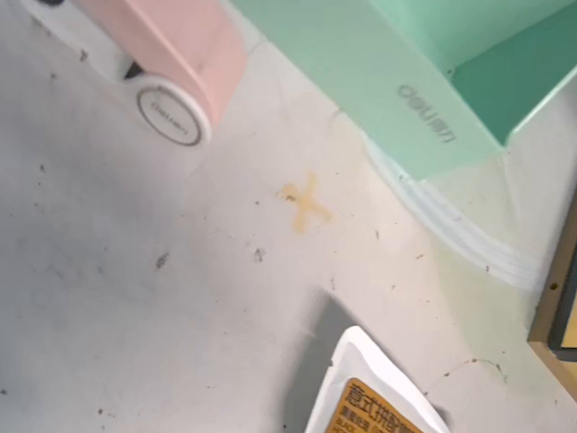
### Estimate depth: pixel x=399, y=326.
0.212 metres

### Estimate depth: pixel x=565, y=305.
0.272 metres

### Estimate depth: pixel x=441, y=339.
0.226 metres

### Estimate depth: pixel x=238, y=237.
0.174 metres

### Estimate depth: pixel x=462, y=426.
0.226 metres

